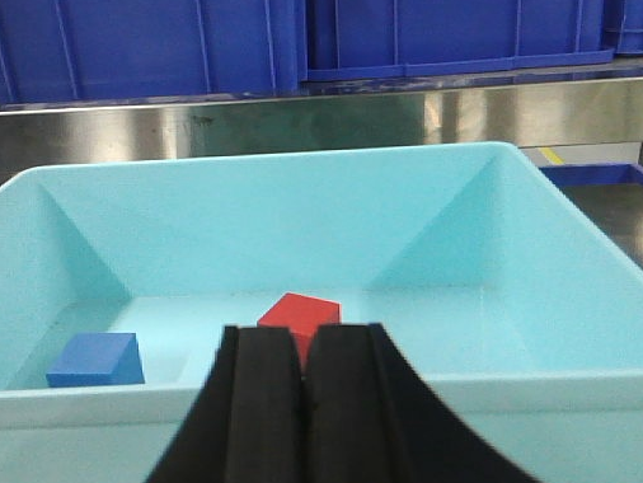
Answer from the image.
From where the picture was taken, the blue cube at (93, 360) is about 12.7 inches away.
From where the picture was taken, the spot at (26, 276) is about 15.4 inches away.
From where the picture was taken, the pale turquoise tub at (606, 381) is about 8.0 inches away.
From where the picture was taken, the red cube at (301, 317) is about 13.5 inches away.
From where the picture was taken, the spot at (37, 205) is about 16.1 inches away.
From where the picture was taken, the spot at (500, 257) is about 16.0 inches away.
